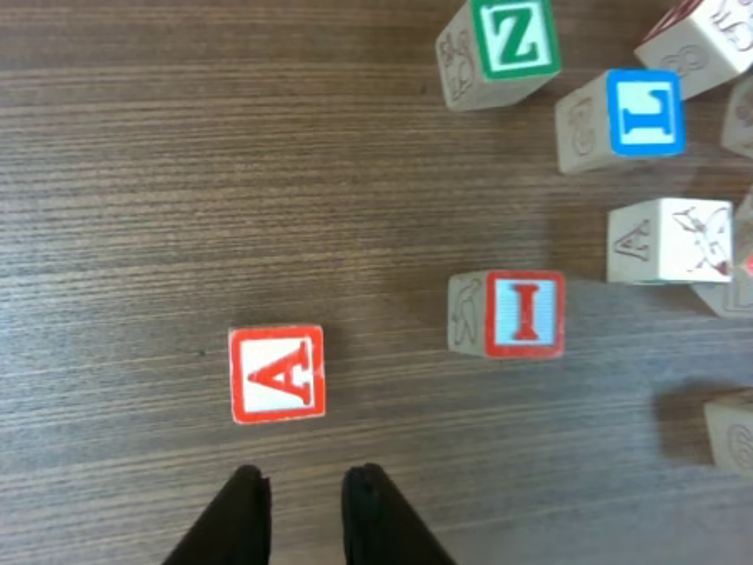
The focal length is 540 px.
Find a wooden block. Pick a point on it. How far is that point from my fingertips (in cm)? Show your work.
Where the fingertips would meet: at (310, 493), depth ≈ 9.5 cm
Wooden block: at (672, 242), depth ≈ 19.5 cm
Forward = object depth − fingertip depth = 19.5 − 9.5 = 10.0 cm
Right of the fingertips ≈ 13.1 cm
Down from the fingertips ≈ -5.5 cm
Distance = √(forward² + right² + down²) = √(10.0² + 13.1² + (-5.5)²) = 17.4 cm
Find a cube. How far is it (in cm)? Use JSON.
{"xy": [277, 374], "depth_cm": 17.2}
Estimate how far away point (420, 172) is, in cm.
21.2
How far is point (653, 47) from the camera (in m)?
0.215
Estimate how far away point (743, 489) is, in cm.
23.2
